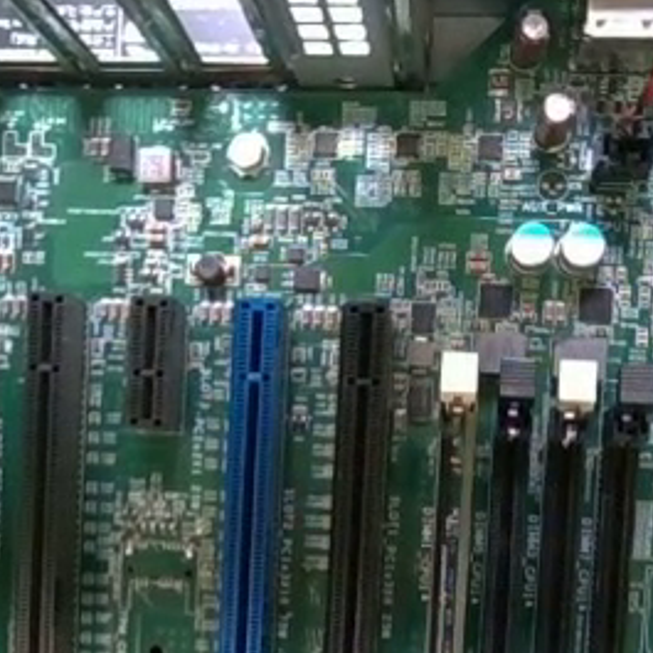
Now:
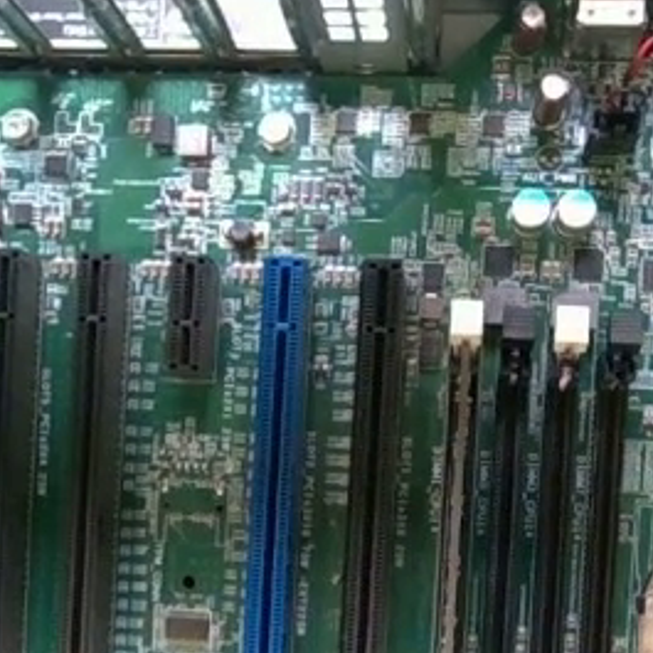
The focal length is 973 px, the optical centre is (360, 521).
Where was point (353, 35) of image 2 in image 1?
[331, 49]
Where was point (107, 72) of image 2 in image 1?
[59, 87]
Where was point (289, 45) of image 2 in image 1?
[260, 58]
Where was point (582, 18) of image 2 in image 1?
[591, 29]
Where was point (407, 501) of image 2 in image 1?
[395, 566]
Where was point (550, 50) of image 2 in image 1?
[554, 62]
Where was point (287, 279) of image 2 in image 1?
[259, 324]
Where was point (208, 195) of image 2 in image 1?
[172, 226]
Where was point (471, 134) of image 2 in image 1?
[465, 157]
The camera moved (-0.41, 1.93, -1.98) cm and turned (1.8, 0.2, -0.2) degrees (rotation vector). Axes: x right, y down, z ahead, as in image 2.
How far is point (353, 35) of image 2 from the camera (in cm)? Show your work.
Same point in image 1: (331, 49)
Lens distortion: small
Without the rotation = (331, 49) rotated by (-1.8, -0.2, 0.2) degrees = (330, 86)
Shift in y = 86 - 35 = 51 px
Pixels from centre = 86 - 521 = -435 px
Depth = (focal length * move down - pixels from centre * move ahead) / shift = (973 * 1.93 - (-435) * (-1.98)) / 51 = (1877.89 - 861.3) / 51 = 1016.59 / 51 = 19.9 cm
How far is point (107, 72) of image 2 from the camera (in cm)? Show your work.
Same point in image 1: (59, 87)
Lens distortion: small
Without the rotation = (59, 87) rotated by (-1.8, -0.2, 0.2) degrees = (61, 122)
Shift in y = 122 - 72 = 50 px
Pixels from centre = 122 - 521 = -399 px
Depth = (focal length * move down - pixels from centre * move ahead) / shift = (973 * 1.93 - (-399) * (-1.98)) / 50 = (1877.89 - 790.02) / 50 = 1087.87 / 50 = 21.8 cm
